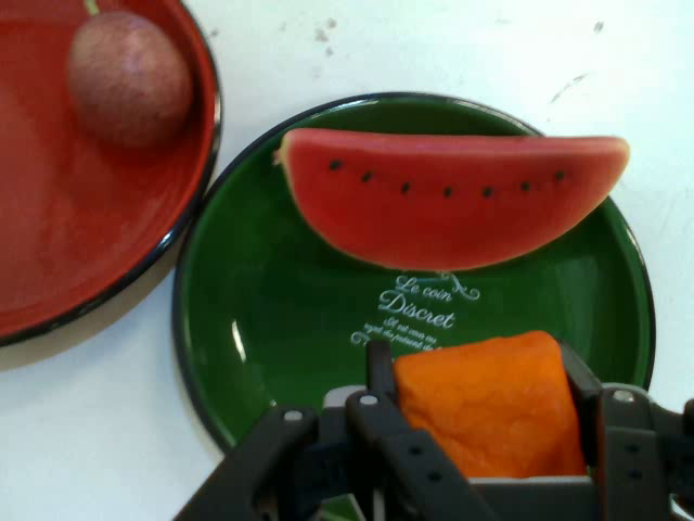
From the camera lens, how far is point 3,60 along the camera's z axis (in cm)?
36.9

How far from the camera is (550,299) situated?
0.337 m

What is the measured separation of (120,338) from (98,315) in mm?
17

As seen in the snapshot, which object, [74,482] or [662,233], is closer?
[74,482]

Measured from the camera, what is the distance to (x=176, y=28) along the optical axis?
1.105 feet

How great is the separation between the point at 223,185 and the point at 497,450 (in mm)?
210

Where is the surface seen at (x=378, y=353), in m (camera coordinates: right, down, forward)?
(0.008, 0.024, 0.171)

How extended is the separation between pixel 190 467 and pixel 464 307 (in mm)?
153

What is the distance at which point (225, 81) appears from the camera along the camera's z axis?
375 millimetres

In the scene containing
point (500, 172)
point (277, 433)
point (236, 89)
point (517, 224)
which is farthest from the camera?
point (236, 89)

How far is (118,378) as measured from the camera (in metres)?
0.319

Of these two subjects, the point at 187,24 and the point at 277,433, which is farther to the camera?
the point at 187,24

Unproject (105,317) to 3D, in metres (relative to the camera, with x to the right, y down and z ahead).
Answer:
(-0.120, 0.029, 0.328)

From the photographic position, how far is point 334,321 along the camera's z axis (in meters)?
0.330

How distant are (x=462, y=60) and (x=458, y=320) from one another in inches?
6.21

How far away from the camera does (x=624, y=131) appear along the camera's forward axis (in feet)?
1.226

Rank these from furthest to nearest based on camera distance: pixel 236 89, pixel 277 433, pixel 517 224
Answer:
pixel 236 89 → pixel 517 224 → pixel 277 433

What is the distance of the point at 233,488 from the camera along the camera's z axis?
0.106 meters

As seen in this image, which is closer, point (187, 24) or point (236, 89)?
point (187, 24)

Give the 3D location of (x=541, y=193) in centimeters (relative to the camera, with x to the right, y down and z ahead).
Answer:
(8.6, -2.9, 29.2)

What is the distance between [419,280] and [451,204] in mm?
58

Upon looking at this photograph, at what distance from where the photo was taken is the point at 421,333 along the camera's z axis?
0.329 m

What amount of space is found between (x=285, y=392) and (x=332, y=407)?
0.175m
